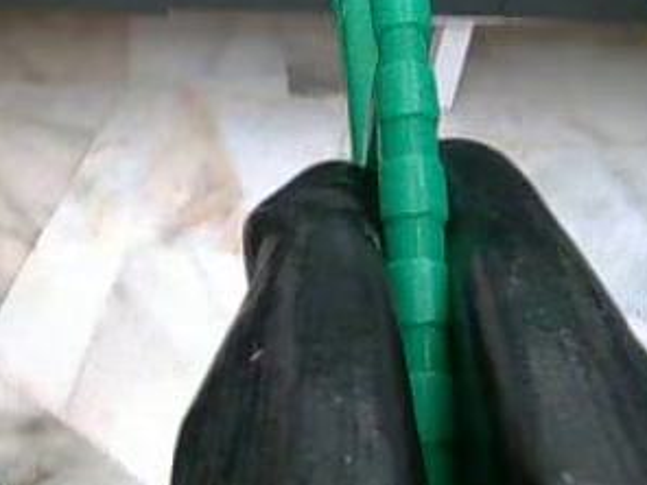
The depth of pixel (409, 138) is 3.2 in.
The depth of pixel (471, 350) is 2.7 in.
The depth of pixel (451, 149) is 3.5 in.
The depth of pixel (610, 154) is 46.6 in.
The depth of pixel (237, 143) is 44.0 in.
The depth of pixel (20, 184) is 40.7 in.
